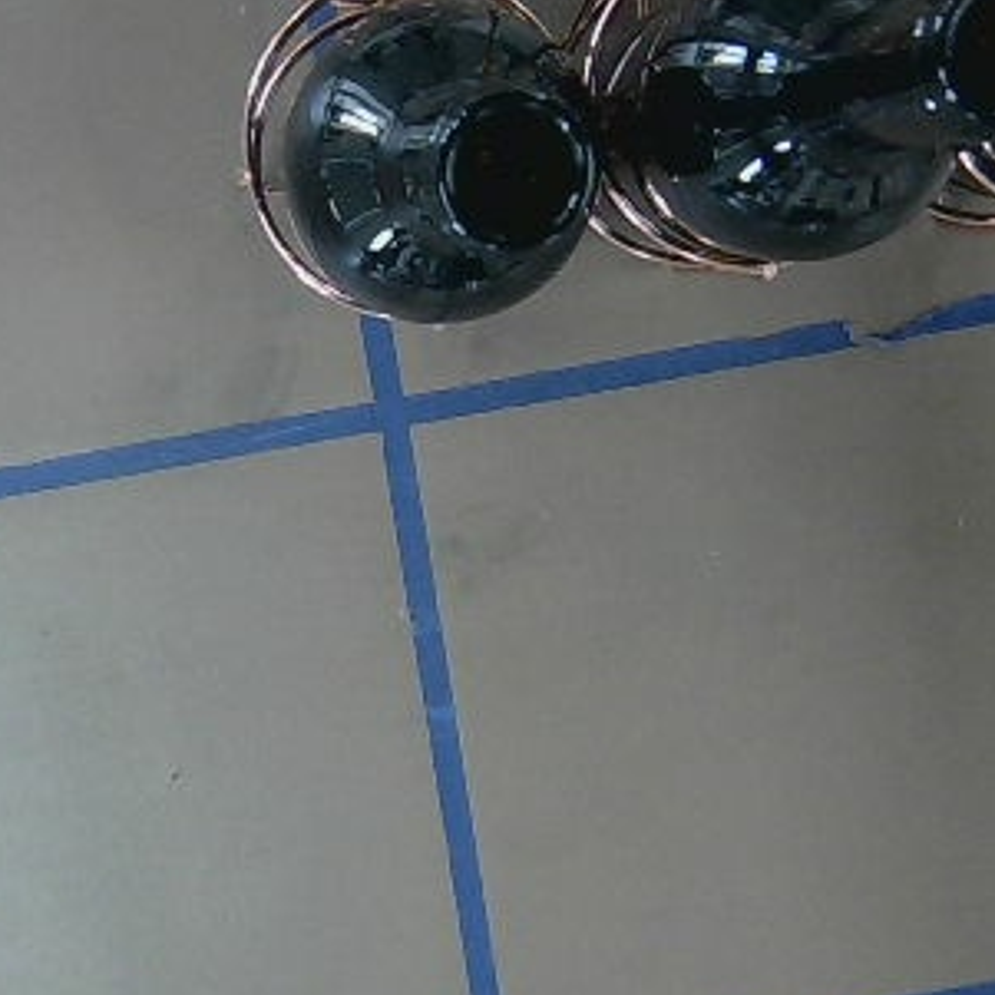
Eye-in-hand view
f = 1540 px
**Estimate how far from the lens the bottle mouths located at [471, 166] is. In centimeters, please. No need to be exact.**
25 centimeters

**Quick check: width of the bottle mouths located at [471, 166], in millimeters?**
23 millimeters

